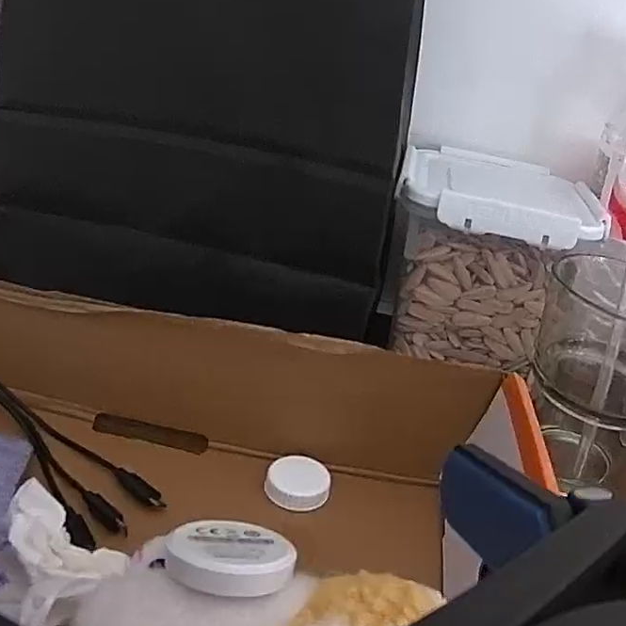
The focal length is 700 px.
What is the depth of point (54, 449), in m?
0.332
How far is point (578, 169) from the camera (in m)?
0.430
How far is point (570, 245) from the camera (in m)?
0.336
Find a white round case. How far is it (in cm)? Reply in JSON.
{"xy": [228, 556], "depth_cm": 20.0}
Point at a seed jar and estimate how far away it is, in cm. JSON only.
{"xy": [482, 281], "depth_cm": 36.8}
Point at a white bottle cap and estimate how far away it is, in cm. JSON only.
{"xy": [296, 481], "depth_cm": 31.2}
